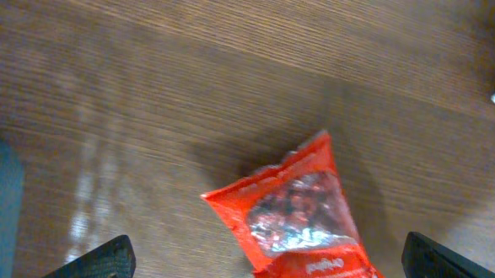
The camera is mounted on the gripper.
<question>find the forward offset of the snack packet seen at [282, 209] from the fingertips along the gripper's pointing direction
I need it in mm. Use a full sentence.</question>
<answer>The approach depth from the fingertips to the snack packet seen at [282, 209] is about 100 mm.</answer>
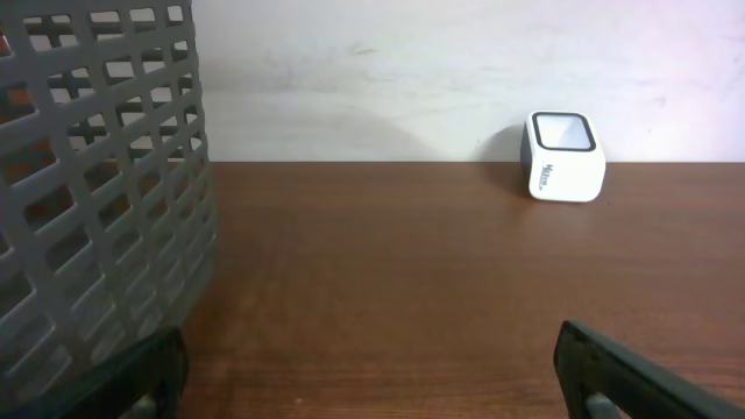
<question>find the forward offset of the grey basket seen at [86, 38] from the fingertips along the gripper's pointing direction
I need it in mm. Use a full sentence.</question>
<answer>The approach depth from the fingertips to the grey basket seen at [86, 38] is about 129 mm.</answer>
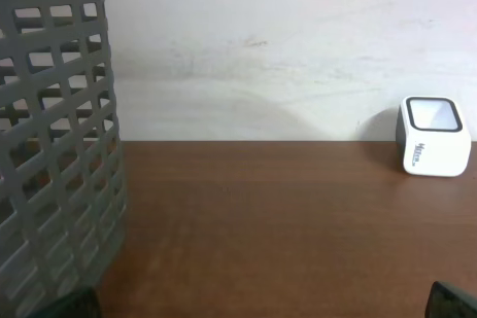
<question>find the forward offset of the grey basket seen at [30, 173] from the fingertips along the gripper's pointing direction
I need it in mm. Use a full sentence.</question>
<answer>The approach depth from the fingertips to the grey basket seen at [30, 173] is about 115 mm.</answer>
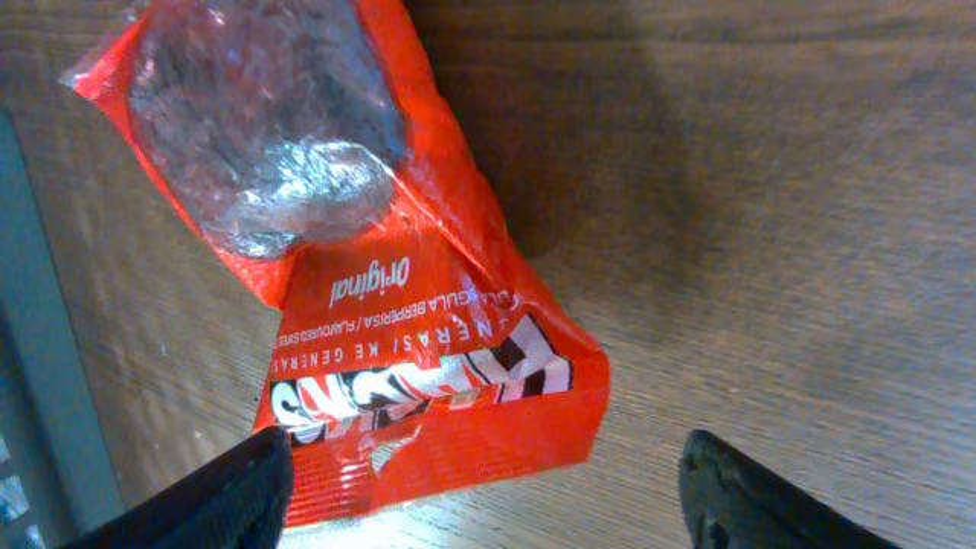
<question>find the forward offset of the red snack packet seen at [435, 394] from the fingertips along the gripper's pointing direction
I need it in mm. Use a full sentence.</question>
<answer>The approach depth from the fingertips to the red snack packet seen at [435, 394] is about 13 mm.</answer>
